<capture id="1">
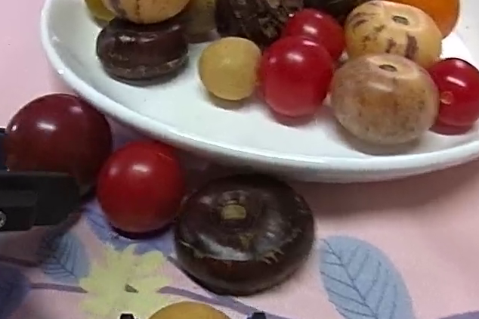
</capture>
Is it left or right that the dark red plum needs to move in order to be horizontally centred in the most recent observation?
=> right
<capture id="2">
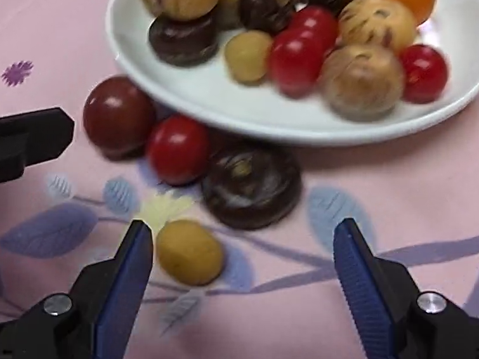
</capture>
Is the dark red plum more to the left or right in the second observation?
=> left
